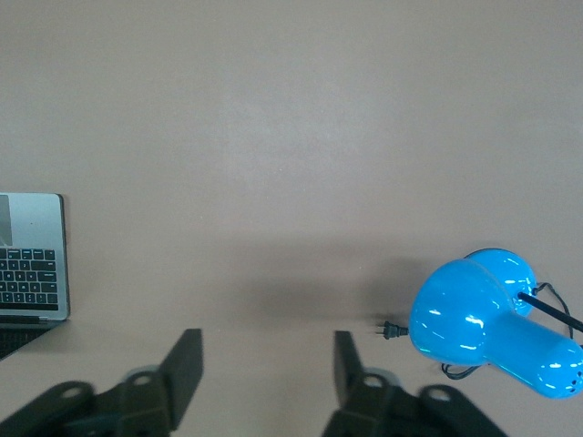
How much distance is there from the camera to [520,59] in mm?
527

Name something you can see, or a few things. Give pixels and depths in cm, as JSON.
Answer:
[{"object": "laptop", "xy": [32, 259], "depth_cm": 57.0}]

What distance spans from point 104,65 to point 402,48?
1.500ft

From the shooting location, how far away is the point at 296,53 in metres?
0.533

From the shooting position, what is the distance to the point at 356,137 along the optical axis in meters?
0.546

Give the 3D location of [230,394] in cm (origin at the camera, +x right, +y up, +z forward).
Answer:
(-10.8, -30.1, 60.2)

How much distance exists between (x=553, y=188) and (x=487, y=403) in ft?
1.226

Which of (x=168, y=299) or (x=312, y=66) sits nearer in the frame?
(x=312, y=66)

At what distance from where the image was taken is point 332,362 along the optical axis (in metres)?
0.591

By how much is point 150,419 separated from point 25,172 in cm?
63.1

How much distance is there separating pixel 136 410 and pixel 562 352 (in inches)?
12.82

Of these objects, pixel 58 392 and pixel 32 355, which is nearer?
pixel 58 392

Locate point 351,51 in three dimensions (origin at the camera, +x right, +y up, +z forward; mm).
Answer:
(87, 255, 531)

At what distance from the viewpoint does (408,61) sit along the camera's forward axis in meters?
0.531

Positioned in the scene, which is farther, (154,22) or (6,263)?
(6,263)

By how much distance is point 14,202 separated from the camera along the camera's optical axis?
0.558 m

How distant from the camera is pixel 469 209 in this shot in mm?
556

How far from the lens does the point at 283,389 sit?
0.599 m
